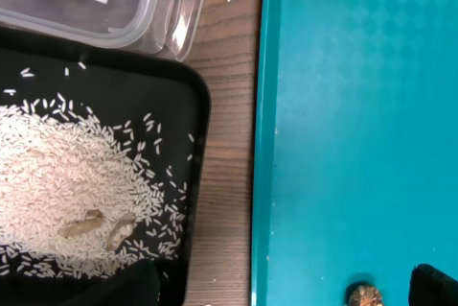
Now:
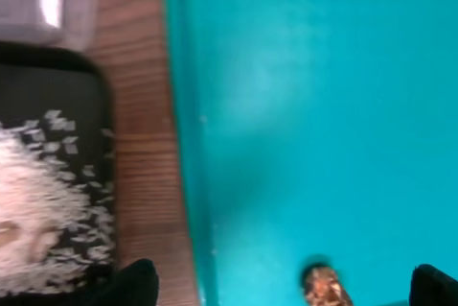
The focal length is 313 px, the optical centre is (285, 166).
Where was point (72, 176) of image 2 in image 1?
[152, 174]
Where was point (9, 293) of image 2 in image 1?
[83, 275]
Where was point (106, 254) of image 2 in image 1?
[172, 250]
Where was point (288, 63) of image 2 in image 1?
[359, 90]
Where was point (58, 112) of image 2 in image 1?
[149, 115]
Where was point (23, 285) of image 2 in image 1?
[97, 270]
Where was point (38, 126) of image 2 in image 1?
[130, 126]
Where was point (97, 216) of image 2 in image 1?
[171, 213]
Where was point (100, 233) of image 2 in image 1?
[169, 230]
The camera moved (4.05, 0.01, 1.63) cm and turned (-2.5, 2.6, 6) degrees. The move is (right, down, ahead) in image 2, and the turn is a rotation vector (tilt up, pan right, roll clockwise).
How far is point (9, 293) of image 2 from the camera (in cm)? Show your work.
Match in image 1: (83, 275)
Lens distortion: small
Without the rotation = (83, 275) rotated by (2.5, -2.6, -6) degrees = (78, 284)
Disparity in x = 78 - 9 = 69 px
Pixels from centre = 78 - 285 = -207 px
Depth = (focal length · move right - pixels from centre · move ahead) / disparity = (313 · 4.05 - (-207) · 1.63) / 69 = (1267.65 - (-337.41)) / 69 = 1605.06 / 69 = 23.3 cm
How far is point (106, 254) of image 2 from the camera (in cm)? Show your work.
Match in image 1: (172, 250)
Lens distortion: small
Without the rotation = (172, 250) rotated by (2.5, -2.6, -6) degrees = (166, 249)
Disparity in x = 166 - 106 = 60 px
Pixels from centre = 166 - 285 = -119 px
Depth = (focal length · move right - pixels from centre · move ahead) / disparity = (313 · 4.05 - (-119) · 1.63) / 60 = (1267.65 - (-193.97)) / 60 = 1461.62 / 60 = 24.4 cm
